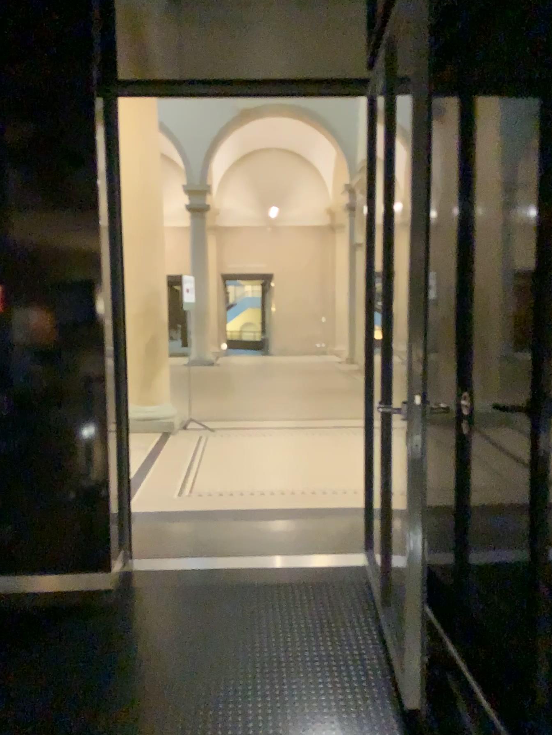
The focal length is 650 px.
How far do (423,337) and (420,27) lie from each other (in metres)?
0.97

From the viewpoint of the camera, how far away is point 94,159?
10.1 feet

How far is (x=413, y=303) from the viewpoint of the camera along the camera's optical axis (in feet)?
6.90

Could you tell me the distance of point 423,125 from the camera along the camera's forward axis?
2.09m

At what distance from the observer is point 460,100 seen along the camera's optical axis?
7.03 ft

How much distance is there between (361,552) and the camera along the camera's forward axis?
11.6 ft

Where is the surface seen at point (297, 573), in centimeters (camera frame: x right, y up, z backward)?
(11, -109, -343)

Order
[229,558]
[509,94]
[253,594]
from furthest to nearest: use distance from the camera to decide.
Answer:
[229,558] > [253,594] > [509,94]

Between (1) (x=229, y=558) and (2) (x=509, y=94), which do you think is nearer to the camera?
(2) (x=509, y=94)

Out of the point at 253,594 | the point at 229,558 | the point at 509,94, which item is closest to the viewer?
the point at 509,94

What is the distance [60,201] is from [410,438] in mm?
2027

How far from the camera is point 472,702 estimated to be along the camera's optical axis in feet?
7.29

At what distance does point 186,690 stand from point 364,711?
2.20 feet

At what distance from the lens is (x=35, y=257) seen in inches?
122

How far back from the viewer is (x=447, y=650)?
2.27 meters

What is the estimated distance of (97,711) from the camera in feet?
7.69

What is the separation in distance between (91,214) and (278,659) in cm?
218

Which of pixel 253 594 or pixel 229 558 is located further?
pixel 229 558

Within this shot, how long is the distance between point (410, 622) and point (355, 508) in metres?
2.33

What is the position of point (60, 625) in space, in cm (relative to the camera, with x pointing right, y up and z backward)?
(-96, -115, -288)

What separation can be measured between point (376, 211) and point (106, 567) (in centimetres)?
220

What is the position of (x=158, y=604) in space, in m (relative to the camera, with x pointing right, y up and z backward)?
(-0.56, -1.14, -3.12)
